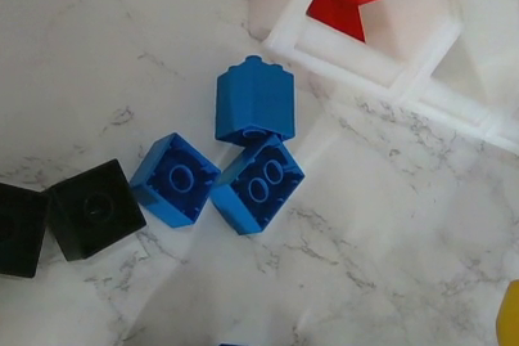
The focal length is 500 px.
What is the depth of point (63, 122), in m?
0.228
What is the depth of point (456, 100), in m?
0.382
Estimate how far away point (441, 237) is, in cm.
40.1
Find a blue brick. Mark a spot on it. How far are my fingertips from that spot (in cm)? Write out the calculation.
Where the fingertips would meet: pixel (244, 302), depth ≈ 9.5 cm
Blue brick: pixel (171, 183), depth ≈ 23.0 cm
Ahead = object depth − fingertip depth = 23.0 − 9.5 = 13.5 cm
Right of the fingertips ≈ -3.2 cm
Down from the fingertips ≈ -1.3 cm
Straight-line distance = √(ahead² + right² + down²) = √(13.5² + (-3.2)² + (-1.3)²) = 13.9 cm
